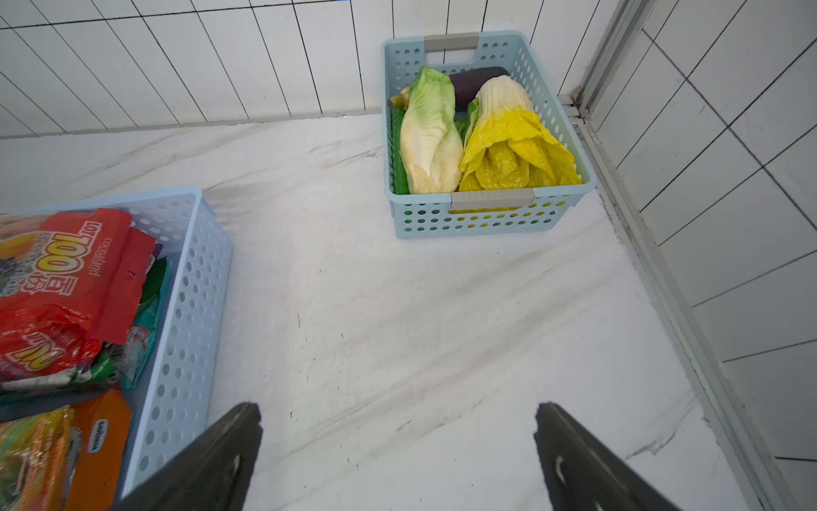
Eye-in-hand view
Prompt: How far forward along the tool axis does the basket at (429, 215) sit relative to the gripper's fingertips? No need to be exact.
Response: 23 cm

Prompt: How much lateral travel brings the tool tip in line with the basket at (429, 215)? No need to be exact.
Response: 3 cm right

